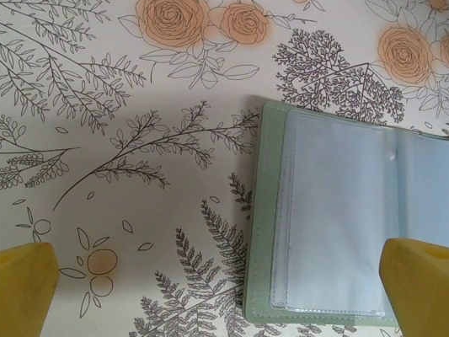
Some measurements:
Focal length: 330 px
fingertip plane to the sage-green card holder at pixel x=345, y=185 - 74 millimetres
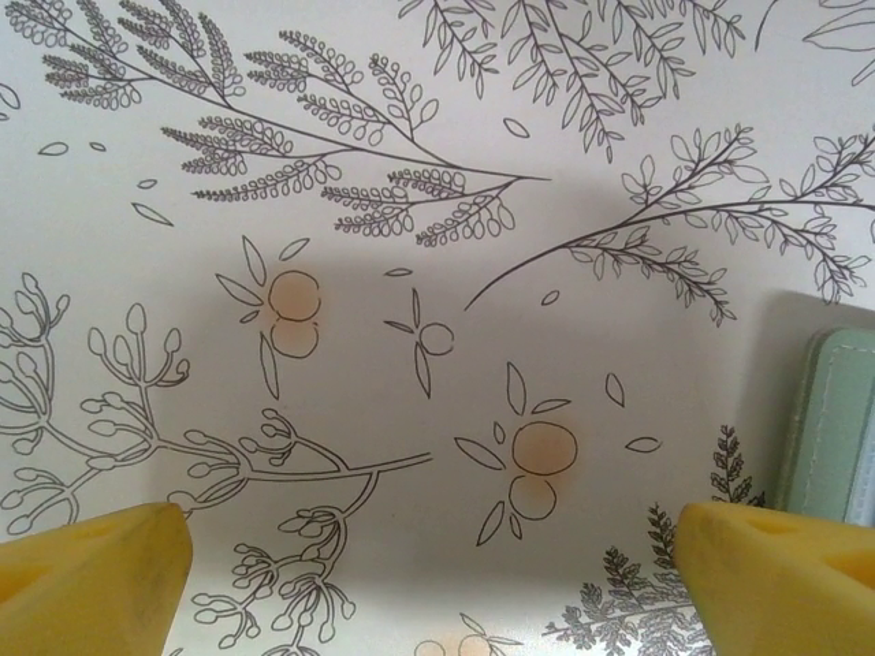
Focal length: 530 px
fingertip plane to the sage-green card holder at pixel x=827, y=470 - 12 millimetres
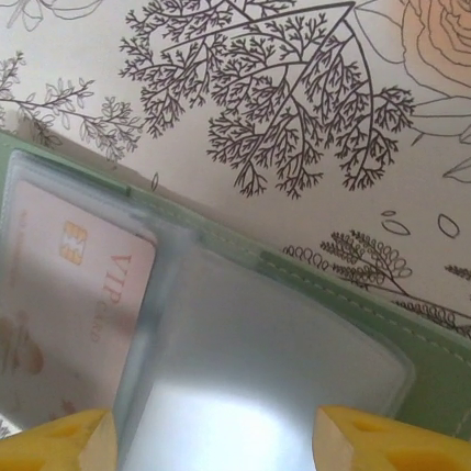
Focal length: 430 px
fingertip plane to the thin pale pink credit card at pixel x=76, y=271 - 46 millimetres
